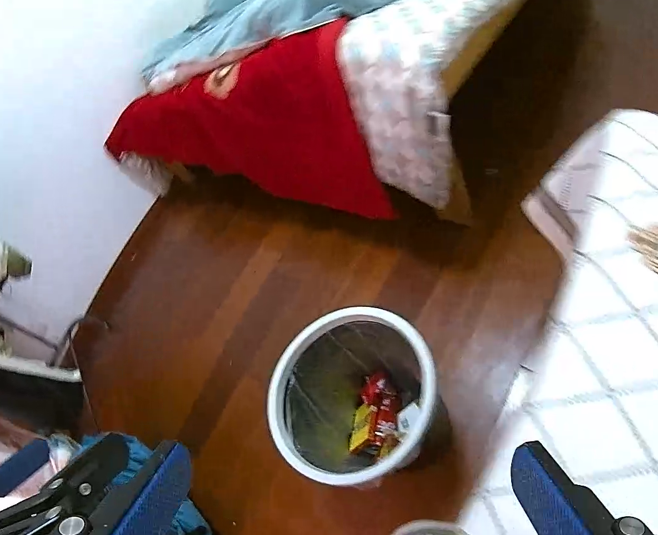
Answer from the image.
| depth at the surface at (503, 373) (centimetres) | 63.2 |
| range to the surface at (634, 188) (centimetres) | 26.4 |
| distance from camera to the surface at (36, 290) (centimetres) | 134.6 |
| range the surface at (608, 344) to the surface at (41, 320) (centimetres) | 190.3 |
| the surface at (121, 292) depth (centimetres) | 151.4 |
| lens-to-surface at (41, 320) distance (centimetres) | 138.2 |
